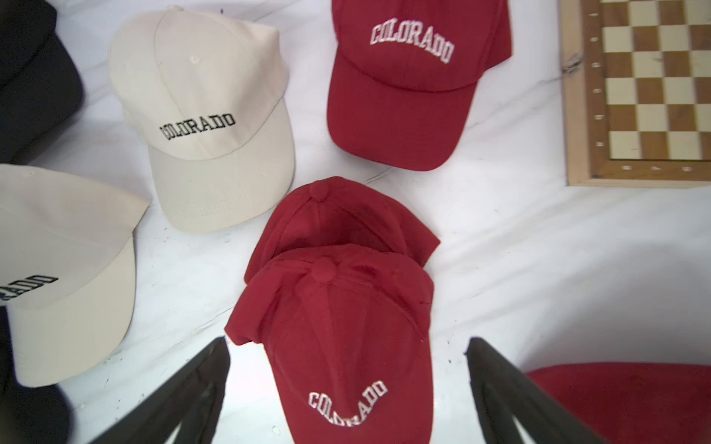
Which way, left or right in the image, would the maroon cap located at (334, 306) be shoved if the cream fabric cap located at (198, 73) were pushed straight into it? right
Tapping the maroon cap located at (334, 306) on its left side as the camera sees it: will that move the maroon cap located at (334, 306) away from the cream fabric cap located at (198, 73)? yes
